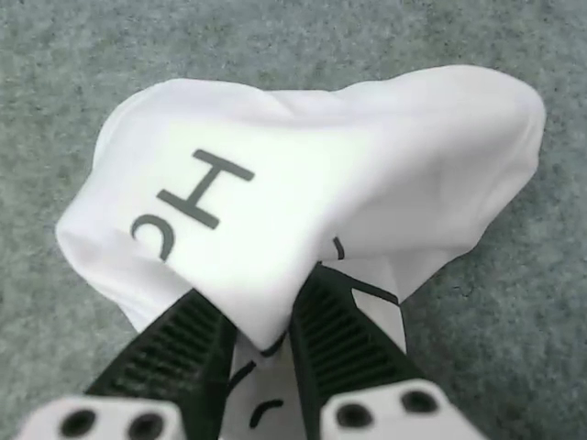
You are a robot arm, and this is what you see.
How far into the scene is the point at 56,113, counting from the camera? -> I'd say 167 millimetres.
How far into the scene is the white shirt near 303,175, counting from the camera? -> I'd say 112 millimetres.
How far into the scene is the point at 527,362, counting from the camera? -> I'd say 144 millimetres.
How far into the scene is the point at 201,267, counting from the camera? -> I'd say 109 millimetres.
